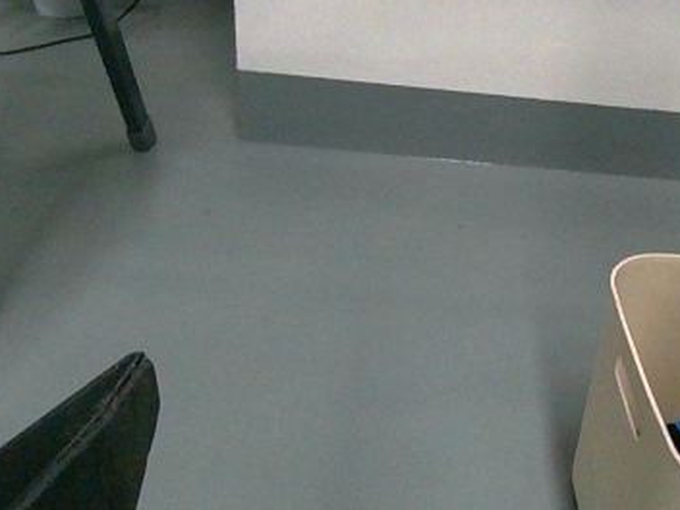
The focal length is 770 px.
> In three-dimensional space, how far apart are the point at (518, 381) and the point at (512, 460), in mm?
115 millimetres
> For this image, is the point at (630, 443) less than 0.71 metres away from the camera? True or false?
true
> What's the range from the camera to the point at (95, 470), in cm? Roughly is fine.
8 centimetres
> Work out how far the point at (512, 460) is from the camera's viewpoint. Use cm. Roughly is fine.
74 centimetres
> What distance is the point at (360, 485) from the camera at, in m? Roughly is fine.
0.72 metres
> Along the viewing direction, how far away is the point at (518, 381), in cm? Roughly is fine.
83 centimetres
